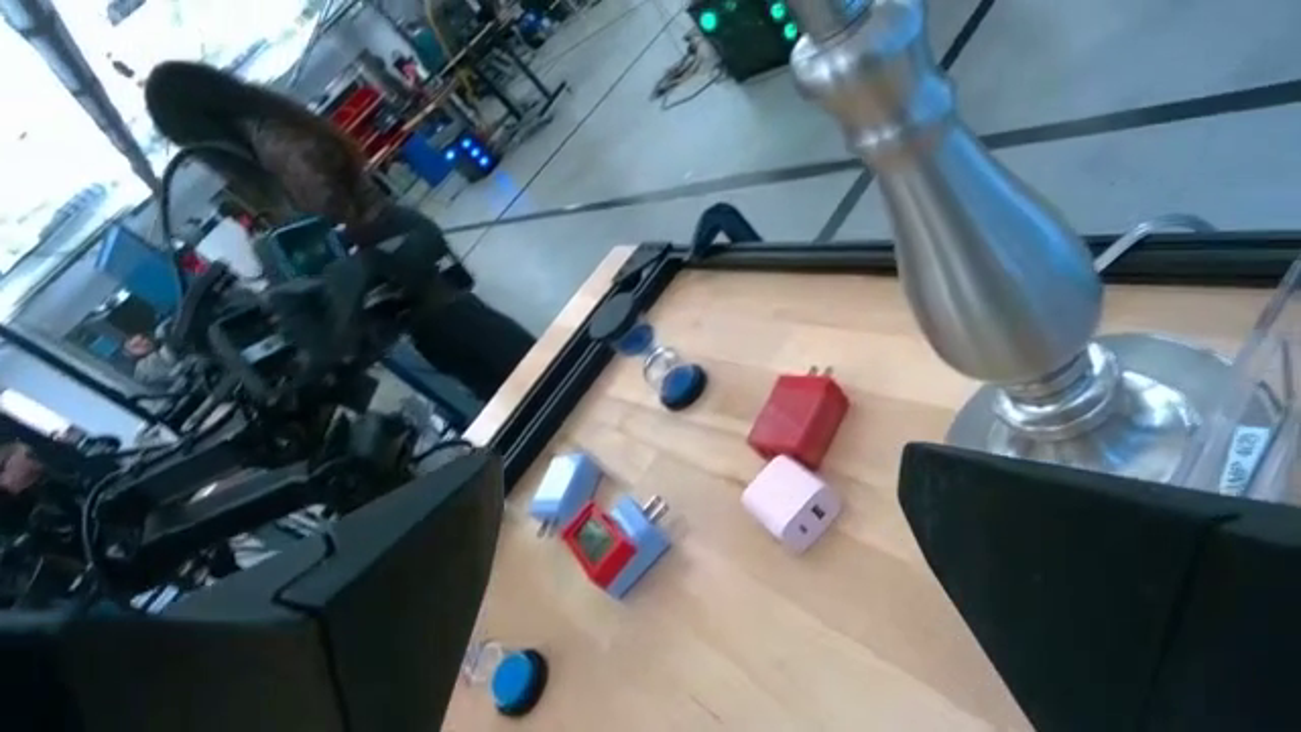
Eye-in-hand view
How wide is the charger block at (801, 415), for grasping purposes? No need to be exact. ~2 inches
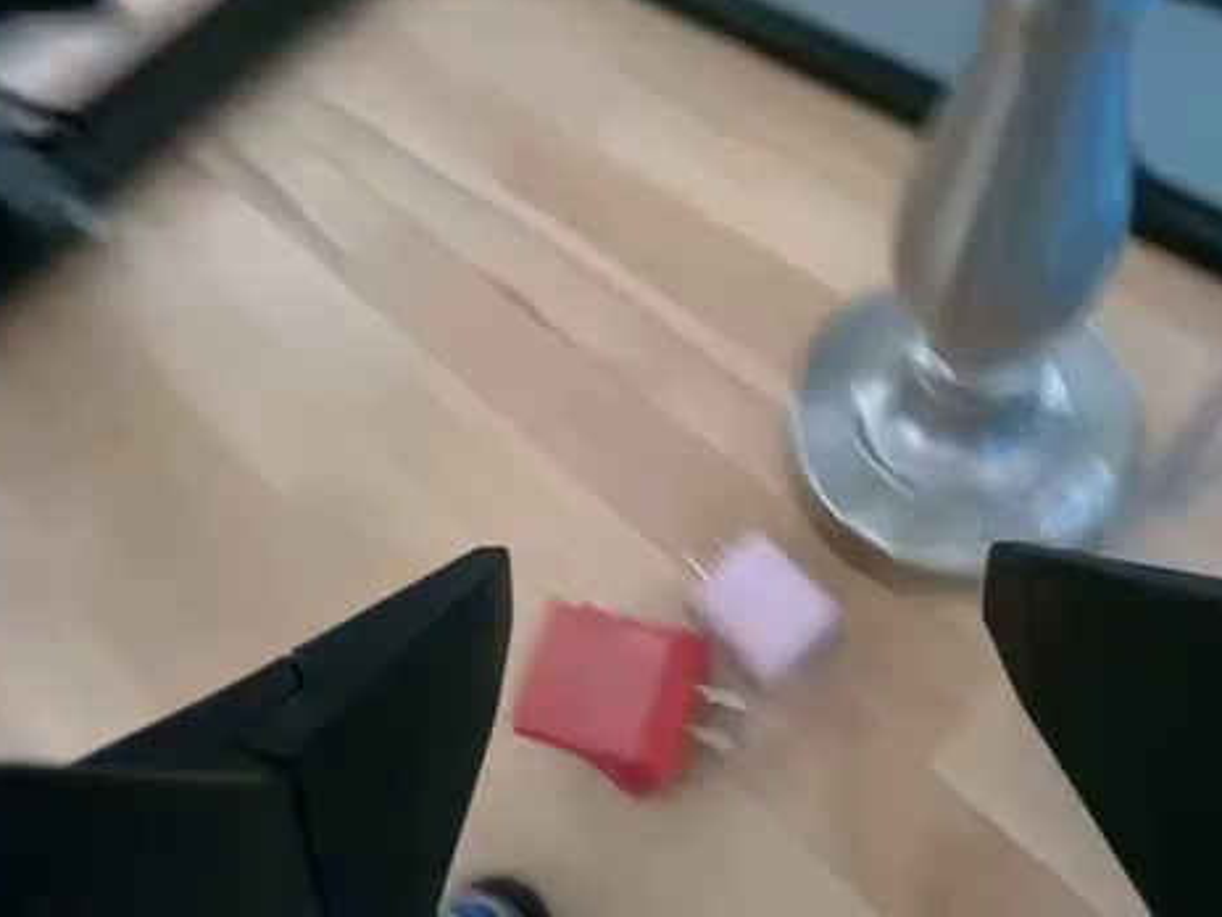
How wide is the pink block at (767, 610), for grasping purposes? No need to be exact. ~2 inches
